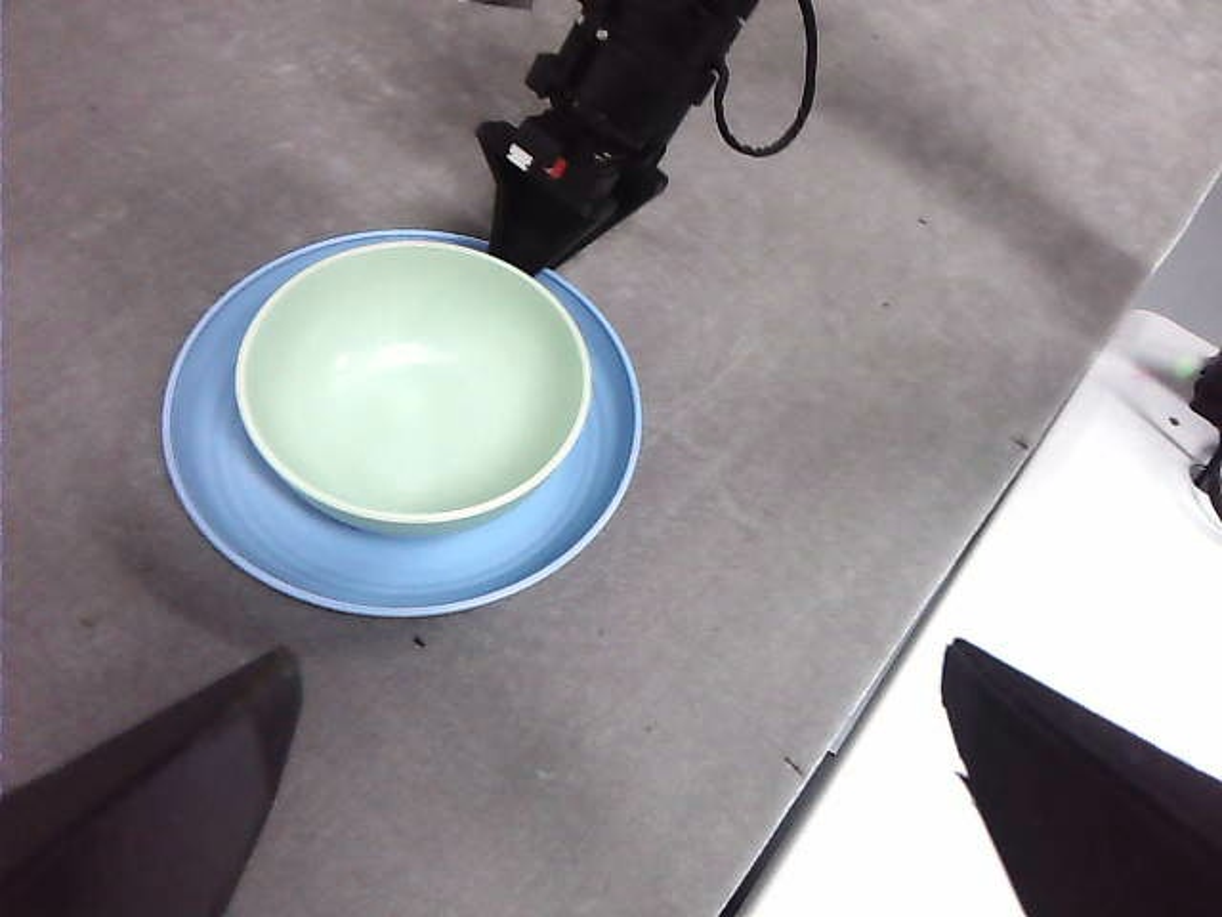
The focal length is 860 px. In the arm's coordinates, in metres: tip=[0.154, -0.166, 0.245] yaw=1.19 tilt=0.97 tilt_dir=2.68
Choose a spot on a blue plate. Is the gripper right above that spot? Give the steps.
Blue plate: pixel (308, 554)
Spot straight below the gripper: (554, 910)
Gap right in the image ≈ -0.107 m
Gap up in the image ≈ 0.126 m
Image right, in the arm's axes = (cos(yaw), sin(yaw)) = (cos(1.19), sin(1.19)) = (0.372, 0.928)
Image up, in the arm's axes = (-sin(yaw), cos(yaw)) = (-0.928, 0.372)
Move = gap right × image right + gap up × image up = -0.107 × (0.372, 0.928) + 0.126 × (-0.928, 0.372) = (-0.157, -0.052) m
Goal = tip + move = (0.154, -0.166) + (-0.157, -0.052) = (-0.003, -0.218) m
Length of the move = √((-0.157)² + (-0.052)²) = 0.165 m
Lined up (within 0.02 m)? 0.165 ≥ 0.02, so no
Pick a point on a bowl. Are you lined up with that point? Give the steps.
Bowl: pixel (413, 373)
Spot straight below the gripper: (554, 910)
Gap right in the image ≈ -0.077 m
Gap up in the image ≈ 0.220 m
Image right, in the arm's axes = (cos(yaw), sin(yaw)) = (cos(1.19), sin(1.19)) = (0.372, 0.928)
Image up, in the arm's axes = (-sin(yaw), cos(yaw)) = (-0.928, 0.372)
Move = gap right × image right + gap up × image up = -0.077 × (0.372, 0.928) + 0.220 × (-0.928, 0.372) = (-0.233, 0.010) m
Goal = tip + move = (0.154, -0.166) + (-0.233, 0.010) = (-0.079, -0.156) m
Length of the move = √((-0.233)² + 0.010²) = 0.233 m
Lined up (within 0.02 m)? 0.233 ≥ 0.02, so no
